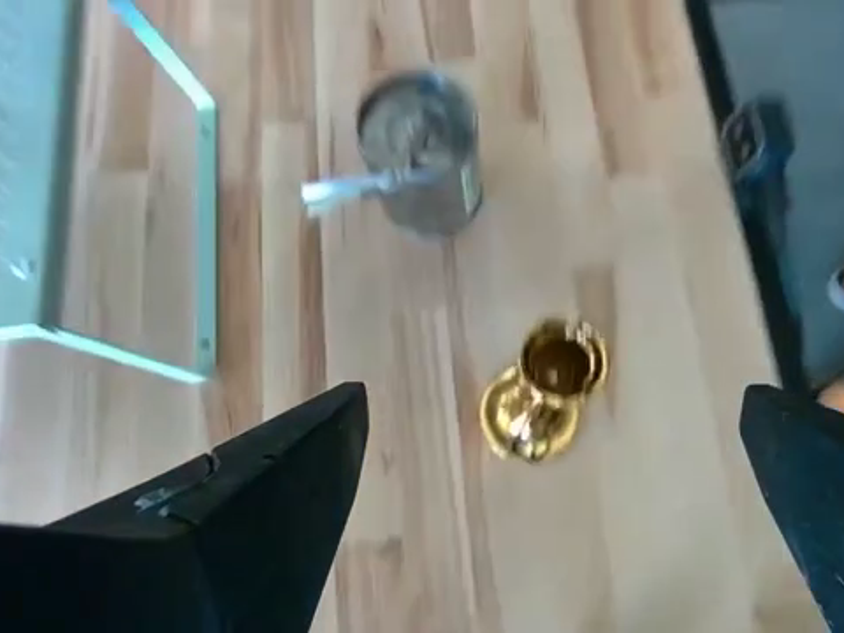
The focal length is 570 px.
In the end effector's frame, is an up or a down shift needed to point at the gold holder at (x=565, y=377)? down
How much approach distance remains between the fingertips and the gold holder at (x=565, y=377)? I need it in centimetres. about 9.7 cm
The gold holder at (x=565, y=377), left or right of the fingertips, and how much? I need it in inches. right by 0.5 in
